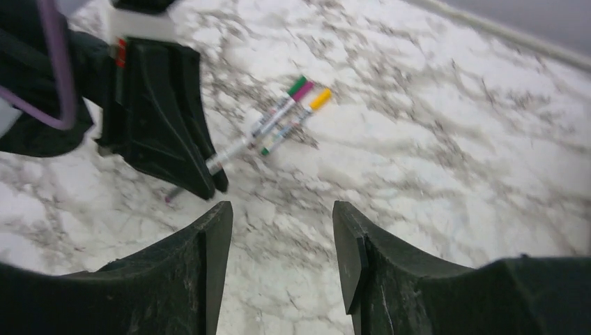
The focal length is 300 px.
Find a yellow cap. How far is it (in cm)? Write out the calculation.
Position in the image: (316, 104)
Edge pixels: (312, 109), (330, 91)
Apparent size = √((330 - 312)² + (109 - 91)²) = 25 px
Physical size ≈ 4.0 cm
Distance = focal length × physical size / apparent size = 300 × 4.0 / 25 = 48.0 cm
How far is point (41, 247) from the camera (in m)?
0.404
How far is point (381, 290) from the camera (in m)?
0.071
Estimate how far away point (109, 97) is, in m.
0.229
